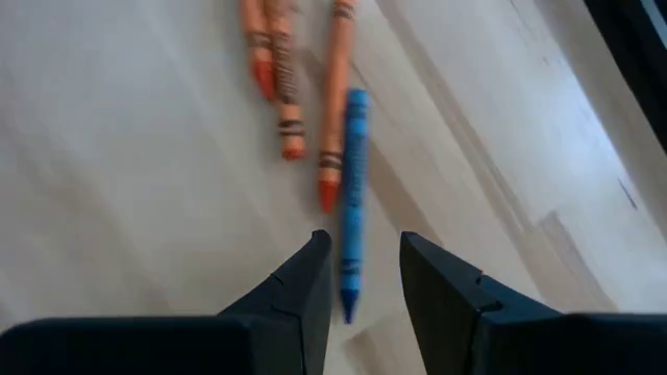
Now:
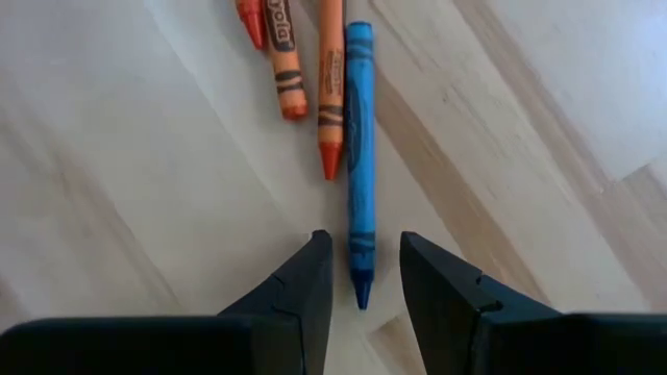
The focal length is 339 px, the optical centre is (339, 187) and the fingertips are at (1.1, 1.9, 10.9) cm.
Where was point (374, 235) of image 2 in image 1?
[361, 261]
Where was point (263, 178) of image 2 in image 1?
[261, 207]
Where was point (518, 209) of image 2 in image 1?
[465, 242]
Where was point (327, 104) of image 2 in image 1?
[331, 151]
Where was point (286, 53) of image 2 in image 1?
[291, 106]
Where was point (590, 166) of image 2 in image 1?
[517, 210]
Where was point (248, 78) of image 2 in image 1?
[253, 121]
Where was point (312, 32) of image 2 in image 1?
[313, 92]
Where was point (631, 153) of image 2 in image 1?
[544, 202]
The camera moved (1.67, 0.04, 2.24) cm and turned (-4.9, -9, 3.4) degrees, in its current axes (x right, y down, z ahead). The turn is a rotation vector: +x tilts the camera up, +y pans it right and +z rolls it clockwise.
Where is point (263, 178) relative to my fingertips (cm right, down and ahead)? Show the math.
Match in image 1: (261, 207)
Lens distortion: small
Without the rotation = (261, 207) rotated by (4.9, 9, -3.4) degrees = (316, 181)
Disparity in x = 316 − 263 = 53 px
Pixels from centre = 316 − 339 = -23 px
Depth = (focal length × move right − pixels from centre × move ahead) / disparity = (339 × 1.67 − (-23) × 2.24) / 53 = (566.13 − (-51.52)) / 53 = 617.65 / 53 = 11.7 cm
Right of the camera = (x − centre x) × depth / focal length = (263 − 339) × 11.7 / 339 = -2.6 cm
Down from the camera = (y − centre y) × depth / focal length = (178 − 187) × 11.7 / 339 = -0.3 cm
From the fingertips = (right, down, depth) − fingertips = (-2.6, -0.3, 11.7) − (1.1, 1.9, 10.9) = (-3.7, -2.2, 0.8) cm
Would closing now pinch that exact spot? maybe
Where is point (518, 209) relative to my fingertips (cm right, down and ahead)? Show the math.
Match in image 1: (465, 242)
Lens distortion: small, but the point shifts too little to triangulate reliably
Depth by eye ≈ 11.5 cm
Right of the camera = (x − centre x) × depth / focal length = (518 − 339) × 11.5 / 339 = 6.1 cm
Down from the camera = (y − centre y) × depth / focal length = (209 − 187) × 11.5 / 339 = 0.7 cm
From the fingertips = (right, down, depth) − fingertips = (6.1, 0.7, 11.5) − (1.1, 1.9, 10.9) = (5.0, -1.2, 0.6) cm
Would closing now pinch that exact spot? no
